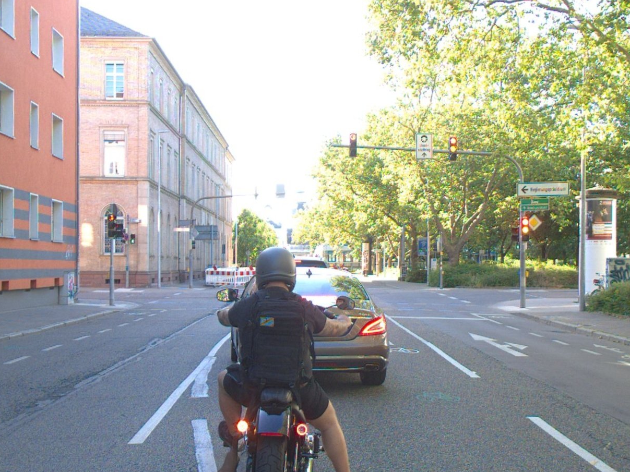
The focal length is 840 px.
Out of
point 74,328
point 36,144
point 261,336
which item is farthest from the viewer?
point 36,144

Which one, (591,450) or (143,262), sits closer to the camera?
(591,450)

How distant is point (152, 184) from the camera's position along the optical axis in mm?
49491

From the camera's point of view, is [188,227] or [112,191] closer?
[112,191]

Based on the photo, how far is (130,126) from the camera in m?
48.4

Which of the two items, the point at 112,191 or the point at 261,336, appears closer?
the point at 261,336

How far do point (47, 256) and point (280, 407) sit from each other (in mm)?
24710

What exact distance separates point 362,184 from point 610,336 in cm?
5309

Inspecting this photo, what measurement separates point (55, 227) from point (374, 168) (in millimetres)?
43532

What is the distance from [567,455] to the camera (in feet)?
22.2

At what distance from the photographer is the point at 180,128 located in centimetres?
6065

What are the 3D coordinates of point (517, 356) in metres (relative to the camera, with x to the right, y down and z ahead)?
(3.44, 1.96, 14.24)

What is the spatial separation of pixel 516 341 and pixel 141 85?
35.9 m

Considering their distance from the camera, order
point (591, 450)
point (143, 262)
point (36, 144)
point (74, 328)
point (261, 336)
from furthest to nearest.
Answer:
point (143, 262) → point (36, 144) → point (74, 328) → point (591, 450) → point (261, 336)

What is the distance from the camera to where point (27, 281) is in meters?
25.6

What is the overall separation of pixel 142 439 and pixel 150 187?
140 ft

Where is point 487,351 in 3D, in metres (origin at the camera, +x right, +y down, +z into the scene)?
(3.09, 1.98, 15.04)

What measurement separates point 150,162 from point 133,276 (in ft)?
22.6

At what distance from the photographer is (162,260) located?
5315cm

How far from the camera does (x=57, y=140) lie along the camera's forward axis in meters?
29.6

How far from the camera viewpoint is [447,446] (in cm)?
713

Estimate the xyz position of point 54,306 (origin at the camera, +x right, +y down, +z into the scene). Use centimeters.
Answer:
(-859, 223, 2773)

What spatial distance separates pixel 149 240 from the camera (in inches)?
1912
